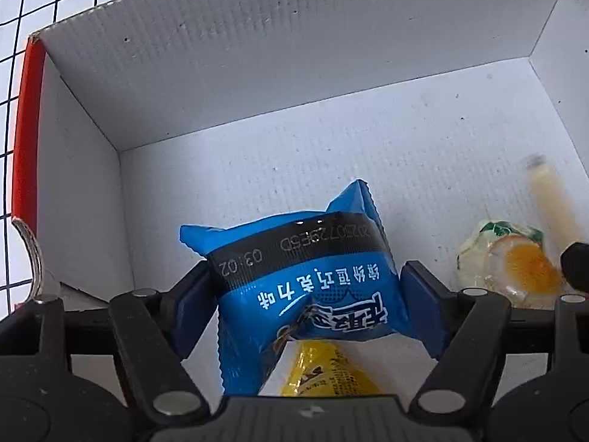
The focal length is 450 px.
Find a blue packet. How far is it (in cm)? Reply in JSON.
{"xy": [300, 275], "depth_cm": 11.3}
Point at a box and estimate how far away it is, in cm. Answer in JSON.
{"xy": [417, 66], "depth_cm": 23.4}
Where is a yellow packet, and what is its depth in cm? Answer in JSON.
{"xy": [323, 371], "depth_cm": 16.7}
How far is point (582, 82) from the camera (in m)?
0.203
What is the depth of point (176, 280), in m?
0.200
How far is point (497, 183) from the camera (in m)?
0.217
